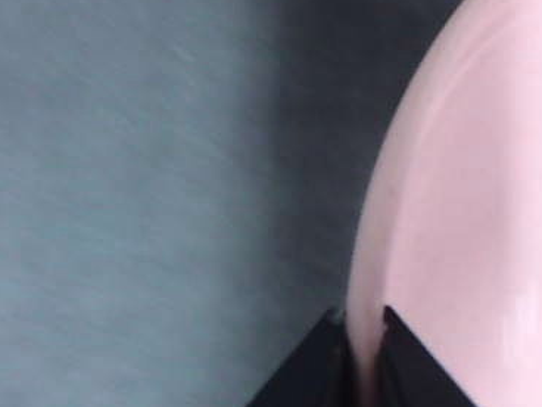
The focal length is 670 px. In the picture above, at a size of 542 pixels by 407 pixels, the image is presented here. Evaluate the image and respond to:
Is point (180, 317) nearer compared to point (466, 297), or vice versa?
point (466, 297)

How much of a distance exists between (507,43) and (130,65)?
197 mm

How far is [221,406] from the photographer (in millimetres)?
306

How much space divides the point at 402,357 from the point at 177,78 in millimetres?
230

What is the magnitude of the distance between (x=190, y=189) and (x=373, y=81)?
0.316 ft

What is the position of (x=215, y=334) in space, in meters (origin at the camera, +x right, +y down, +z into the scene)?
(-0.024, 0.058, 0.306)

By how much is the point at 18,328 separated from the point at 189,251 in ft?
0.257

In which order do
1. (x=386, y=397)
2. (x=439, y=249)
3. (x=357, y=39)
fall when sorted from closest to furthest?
(x=386, y=397)
(x=439, y=249)
(x=357, y=39)

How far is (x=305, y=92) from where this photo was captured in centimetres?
30.5

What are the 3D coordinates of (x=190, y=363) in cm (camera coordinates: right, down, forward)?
(-3.4, 7.0, 30.7)

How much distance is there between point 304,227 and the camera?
305 millimetres

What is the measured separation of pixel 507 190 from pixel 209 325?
0.181m

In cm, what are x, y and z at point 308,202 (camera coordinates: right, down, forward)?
(1.7, 0.0, 30.5)

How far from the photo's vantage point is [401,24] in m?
0.303

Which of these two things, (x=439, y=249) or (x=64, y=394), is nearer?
(x=439, y=249)

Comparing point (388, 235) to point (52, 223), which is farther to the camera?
point (52, 223)

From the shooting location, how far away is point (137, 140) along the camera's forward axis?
30.8cm

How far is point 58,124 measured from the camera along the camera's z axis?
310 millimetres

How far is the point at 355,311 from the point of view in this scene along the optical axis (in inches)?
4.27

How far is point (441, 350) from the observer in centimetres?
14.4

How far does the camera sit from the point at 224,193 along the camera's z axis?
0.306 m

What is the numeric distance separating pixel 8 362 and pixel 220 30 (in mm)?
171

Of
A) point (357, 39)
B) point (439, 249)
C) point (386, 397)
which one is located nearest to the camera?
point (386, 397)
